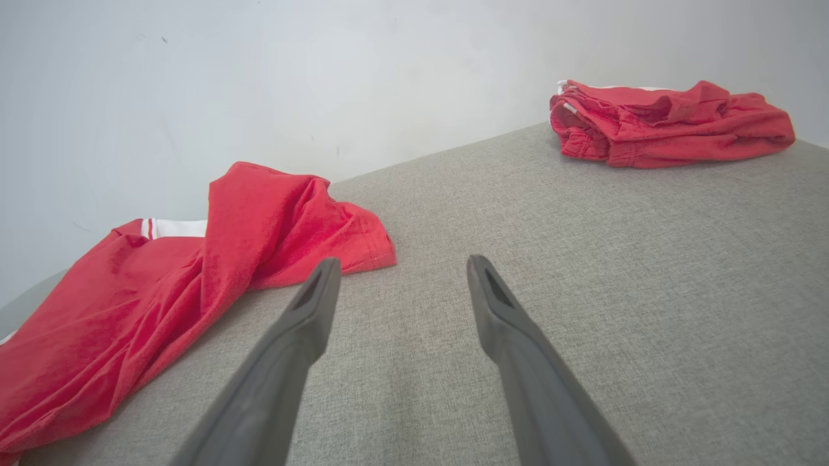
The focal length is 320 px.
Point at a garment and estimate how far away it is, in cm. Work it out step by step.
Pixel: (646, 127)
Endpoints: (672, 90), (672, 166)
Size in pixels = 166 - 90 = 76 px
Real size ≈ 5.7 cm
Depth = focal length × real size / size in pixels = 320 × 5.7 / 76 = 24.0 cm
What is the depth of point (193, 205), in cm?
62.3
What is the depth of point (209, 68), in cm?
50.1
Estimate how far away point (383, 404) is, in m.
0.16
